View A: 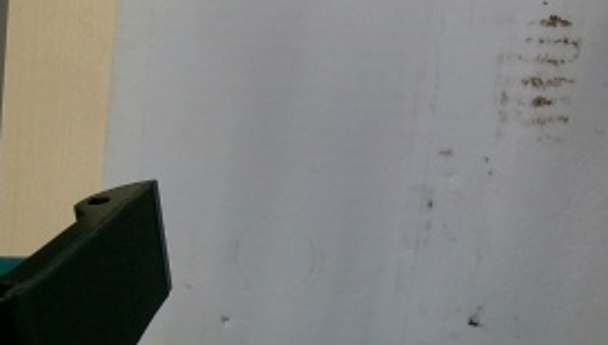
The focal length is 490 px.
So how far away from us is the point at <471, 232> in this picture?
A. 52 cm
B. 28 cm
B
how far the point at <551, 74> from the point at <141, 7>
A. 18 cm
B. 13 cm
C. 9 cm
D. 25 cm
D
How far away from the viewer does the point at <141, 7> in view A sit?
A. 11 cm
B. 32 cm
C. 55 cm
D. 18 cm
B
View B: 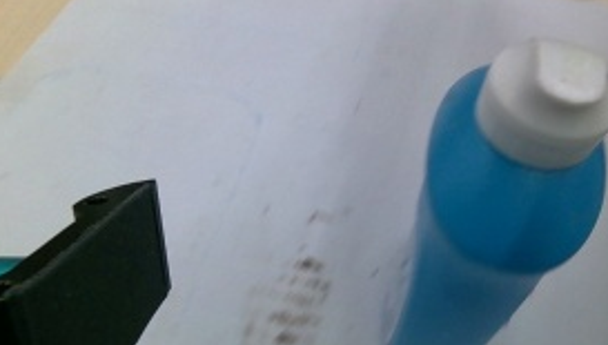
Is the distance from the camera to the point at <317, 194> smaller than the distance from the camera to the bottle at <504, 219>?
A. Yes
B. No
B
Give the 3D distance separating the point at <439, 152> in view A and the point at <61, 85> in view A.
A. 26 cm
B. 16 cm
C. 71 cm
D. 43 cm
A
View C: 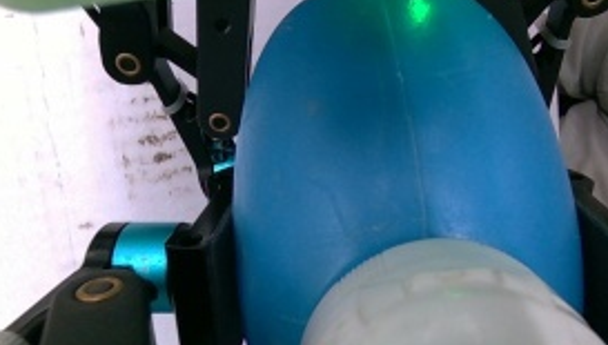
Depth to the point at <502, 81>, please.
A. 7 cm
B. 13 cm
A
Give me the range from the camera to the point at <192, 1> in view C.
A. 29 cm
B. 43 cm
A
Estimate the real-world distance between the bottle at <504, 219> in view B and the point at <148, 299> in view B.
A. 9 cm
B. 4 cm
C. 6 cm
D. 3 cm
A
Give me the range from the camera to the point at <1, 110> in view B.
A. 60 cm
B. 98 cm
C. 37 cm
C
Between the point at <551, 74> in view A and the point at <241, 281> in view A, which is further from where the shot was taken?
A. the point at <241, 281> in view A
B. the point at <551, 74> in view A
A
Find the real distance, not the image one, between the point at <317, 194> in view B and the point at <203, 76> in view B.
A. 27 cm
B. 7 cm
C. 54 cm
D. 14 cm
D
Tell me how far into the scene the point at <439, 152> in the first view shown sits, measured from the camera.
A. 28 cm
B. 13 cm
A
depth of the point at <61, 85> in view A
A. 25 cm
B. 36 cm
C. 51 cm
B
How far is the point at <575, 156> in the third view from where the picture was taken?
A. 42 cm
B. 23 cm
A
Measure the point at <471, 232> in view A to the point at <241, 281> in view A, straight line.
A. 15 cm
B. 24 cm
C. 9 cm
A
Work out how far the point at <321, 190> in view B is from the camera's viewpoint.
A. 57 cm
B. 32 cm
B
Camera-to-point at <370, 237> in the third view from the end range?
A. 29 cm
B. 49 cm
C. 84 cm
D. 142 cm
A
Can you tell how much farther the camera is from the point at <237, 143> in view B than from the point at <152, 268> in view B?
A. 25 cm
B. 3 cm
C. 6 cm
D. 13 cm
A
